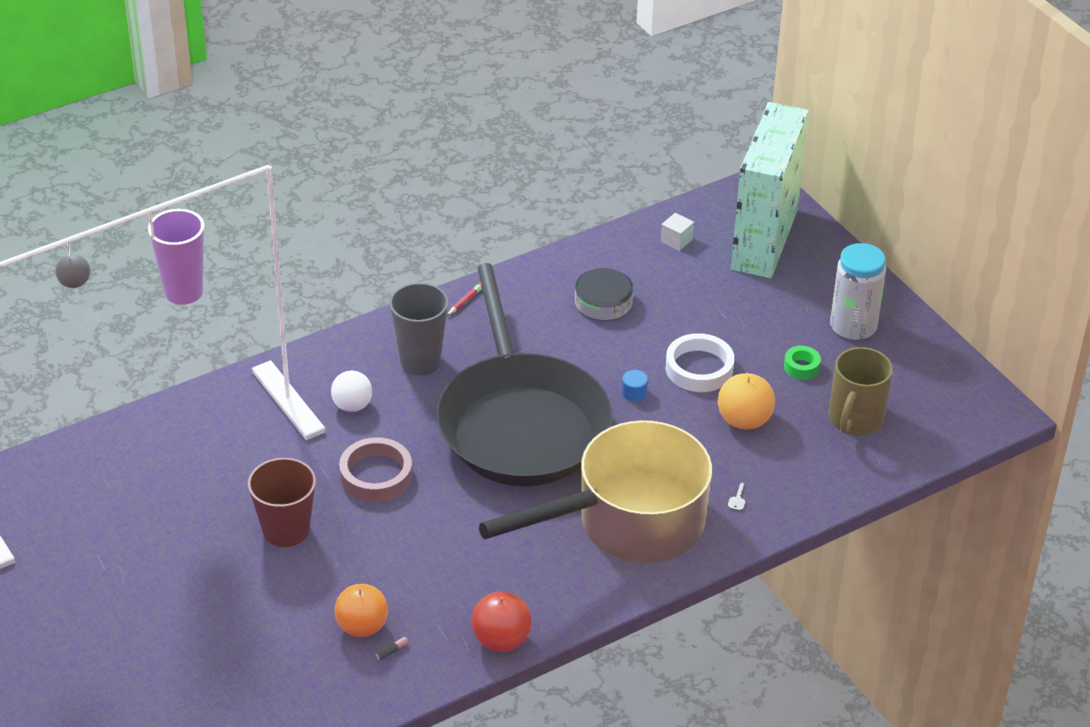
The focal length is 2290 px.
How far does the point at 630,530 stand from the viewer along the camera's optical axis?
295.2cm

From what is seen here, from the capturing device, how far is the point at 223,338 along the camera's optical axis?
181.84 inches

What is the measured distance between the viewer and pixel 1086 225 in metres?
2.980

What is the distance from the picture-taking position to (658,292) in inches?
133.18

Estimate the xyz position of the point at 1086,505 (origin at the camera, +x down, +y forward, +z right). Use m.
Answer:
(0.267, 4.319, 1.019)

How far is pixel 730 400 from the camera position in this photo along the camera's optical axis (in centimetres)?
313.4

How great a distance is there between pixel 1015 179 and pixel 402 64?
247.4 centimetres

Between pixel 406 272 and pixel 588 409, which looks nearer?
pixel 588 409

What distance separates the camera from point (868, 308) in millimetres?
3267

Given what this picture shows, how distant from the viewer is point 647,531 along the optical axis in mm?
2949

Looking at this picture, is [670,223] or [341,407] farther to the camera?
[670,223]

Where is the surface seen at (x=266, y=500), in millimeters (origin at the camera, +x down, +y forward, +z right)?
(180, 3014, -365)

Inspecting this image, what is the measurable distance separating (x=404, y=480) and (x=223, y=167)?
210.8cm

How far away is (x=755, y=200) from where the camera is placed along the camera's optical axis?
3.321 m

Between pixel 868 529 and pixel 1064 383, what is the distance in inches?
27.14

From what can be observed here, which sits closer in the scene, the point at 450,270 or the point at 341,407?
the point at 341,407

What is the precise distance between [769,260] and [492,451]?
1.805 ft
